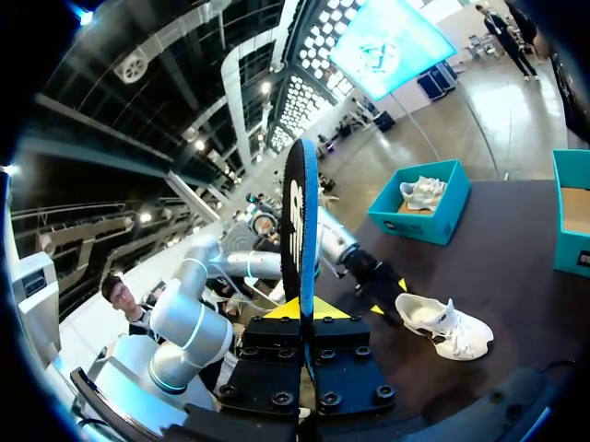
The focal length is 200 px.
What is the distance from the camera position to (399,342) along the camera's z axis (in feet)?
1.434

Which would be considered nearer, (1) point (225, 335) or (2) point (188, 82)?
(1) point (225, 335)

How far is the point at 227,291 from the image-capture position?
3638 millimetres

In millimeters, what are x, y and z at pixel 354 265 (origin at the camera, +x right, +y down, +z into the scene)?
(127, 107, 515)

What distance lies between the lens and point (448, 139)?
2230 mm

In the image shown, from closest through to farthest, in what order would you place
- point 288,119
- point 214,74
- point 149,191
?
point 214,74
point 149,191
point 288,119

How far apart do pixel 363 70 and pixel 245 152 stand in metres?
6.319

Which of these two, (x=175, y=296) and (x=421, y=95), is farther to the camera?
(x=421, y=95)

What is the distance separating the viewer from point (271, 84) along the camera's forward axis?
220.62 inches

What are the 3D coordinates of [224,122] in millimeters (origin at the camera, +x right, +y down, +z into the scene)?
(-2874, -3567, 5552)

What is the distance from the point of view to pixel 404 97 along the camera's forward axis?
4.131m

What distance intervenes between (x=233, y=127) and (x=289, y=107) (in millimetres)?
2378

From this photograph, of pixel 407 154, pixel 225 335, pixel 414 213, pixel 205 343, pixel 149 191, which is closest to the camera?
pixel 205 343

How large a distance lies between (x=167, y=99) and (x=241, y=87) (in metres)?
2.577

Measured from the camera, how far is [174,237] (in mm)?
6232

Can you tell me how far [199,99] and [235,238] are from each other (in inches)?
163.85

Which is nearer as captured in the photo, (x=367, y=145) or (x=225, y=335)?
(x=225, y=335)

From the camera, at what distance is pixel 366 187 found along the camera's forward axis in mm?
3512

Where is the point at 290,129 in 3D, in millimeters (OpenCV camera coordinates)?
(-683, -3860, 7016)

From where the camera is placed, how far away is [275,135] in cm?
696.9

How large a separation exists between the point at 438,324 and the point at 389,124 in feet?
19.946

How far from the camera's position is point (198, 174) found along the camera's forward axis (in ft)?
21.177

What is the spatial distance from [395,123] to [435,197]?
5595 millimetres
